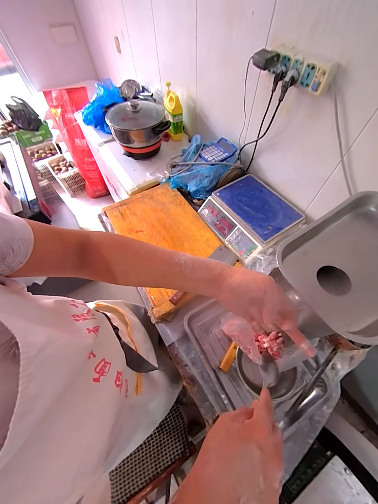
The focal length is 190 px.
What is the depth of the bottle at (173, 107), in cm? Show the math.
Endpoints: (168, 81), (179, 140)
Physical size ≈ 34.2 cm
Apparent size = √((179 - 168)² + (140 - 81)²) = 60 px
Distance from the camera = focal length · physical size / apparent size = 190 · 34.2 / 60 = 108.3 cm
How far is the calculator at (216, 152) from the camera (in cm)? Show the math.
Endpoints: (202, 159), (234, 144)
Physical size ≈ 16.3 cm
Apparent size = √((234 - 202)² + (159 - 144)²) = 35 px
Distance from the camera = focal length · physical size / apparent size = 190 · 16.3 / 35 = 88.5 cm
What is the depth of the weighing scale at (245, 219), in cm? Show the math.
Endpoints: (225, 185), (275, 242)
Physical size ≈ 31.9 cm
Apparent size = √((275 - 225)² + (242 - 185)²) = 76 px
Distance from the camera = focal length · physical size / apparent size = 190 · 31.9 / 76 = 79.8 cm
